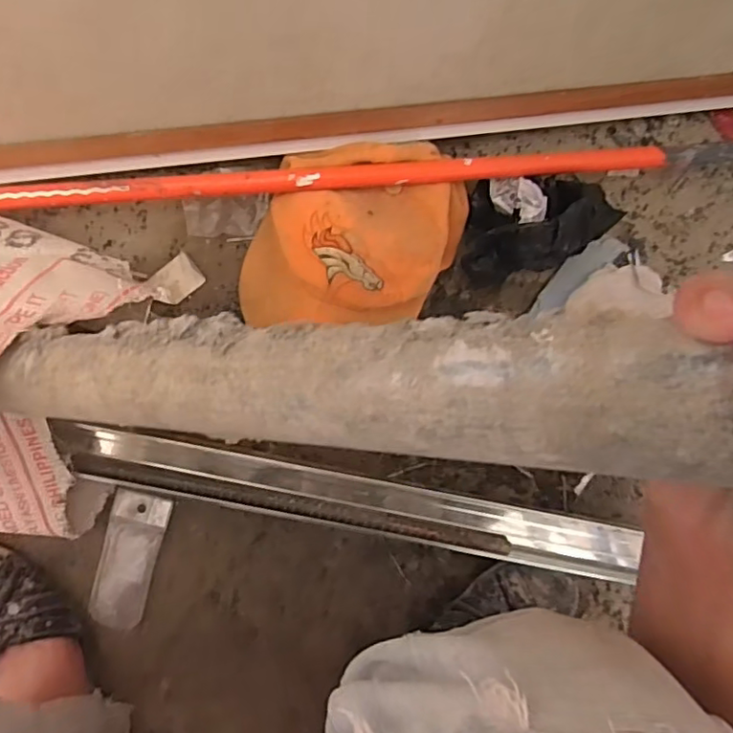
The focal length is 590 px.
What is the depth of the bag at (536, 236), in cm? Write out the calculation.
Endpoints: (466, 226), (621, 218)
Actual span: about 14.5 cm
Apparent span = sqrt((621 - 466)^2 + (226 - 218)^2) = 155 px
Distance = focal length * actual span / apparent span = 590 * 14.5 / 155 = 55.2 cm
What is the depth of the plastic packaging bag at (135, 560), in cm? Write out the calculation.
Endpoints: (145, 494), (109, 629)
Actual span: about 13.1 cm
Apparent span = sqrt((145 - 109)^2 + (629 - 494)^2) = 140 px
Distance = focal length * actual span / apparent span = 590 * 13.1 / 140 = 55.2 cm
